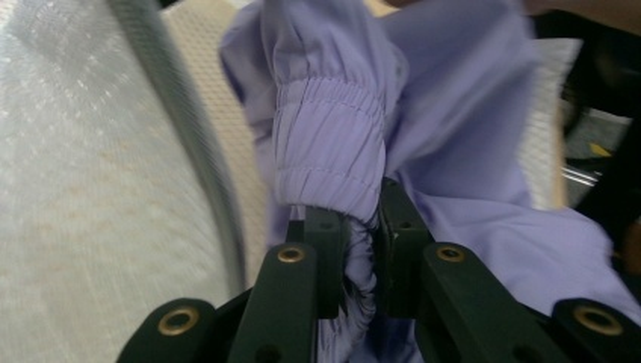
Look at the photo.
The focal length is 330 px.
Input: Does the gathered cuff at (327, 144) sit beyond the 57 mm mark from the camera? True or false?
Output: True.
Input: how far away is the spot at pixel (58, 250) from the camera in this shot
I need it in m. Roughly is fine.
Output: ~0.17 m.
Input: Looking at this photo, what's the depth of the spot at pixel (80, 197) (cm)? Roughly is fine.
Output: ~19 cm.
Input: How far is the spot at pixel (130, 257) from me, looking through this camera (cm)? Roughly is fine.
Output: ~17 cm.
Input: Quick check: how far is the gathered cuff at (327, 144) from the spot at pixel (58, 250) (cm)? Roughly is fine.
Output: ~17 cm.
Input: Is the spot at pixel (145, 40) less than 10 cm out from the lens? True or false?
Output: False.
